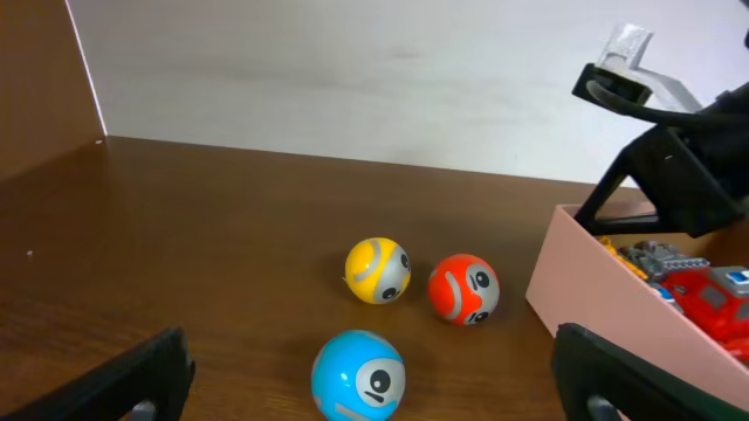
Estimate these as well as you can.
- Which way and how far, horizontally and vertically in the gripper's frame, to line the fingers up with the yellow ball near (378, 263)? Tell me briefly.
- You'd move 0.2 cm right and 10.7 cm down.
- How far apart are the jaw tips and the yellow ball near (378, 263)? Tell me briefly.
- roughly 22.4 cm
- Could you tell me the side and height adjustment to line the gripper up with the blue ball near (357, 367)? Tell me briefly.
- The move is 1.0 cm left and 10.6 cm down.
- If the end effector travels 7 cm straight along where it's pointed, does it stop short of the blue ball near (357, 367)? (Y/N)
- Y
